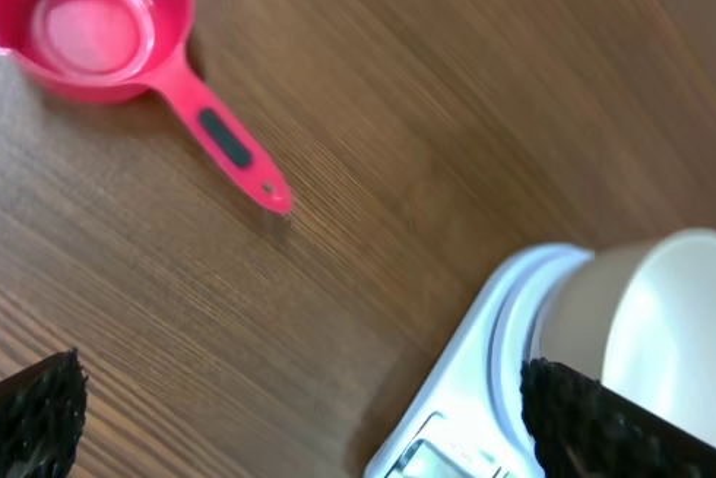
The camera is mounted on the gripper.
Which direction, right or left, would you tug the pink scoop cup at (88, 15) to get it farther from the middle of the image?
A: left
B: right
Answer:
A: left
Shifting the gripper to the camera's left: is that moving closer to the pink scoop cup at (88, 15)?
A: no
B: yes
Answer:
B: yes
